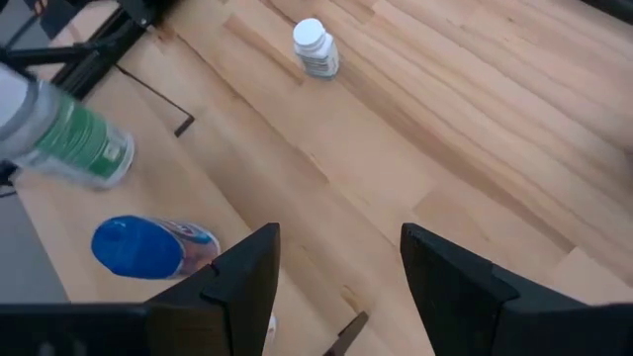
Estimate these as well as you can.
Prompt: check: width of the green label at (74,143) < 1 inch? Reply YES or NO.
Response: NO

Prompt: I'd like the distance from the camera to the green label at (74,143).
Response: Approx. 25.2 centimetres

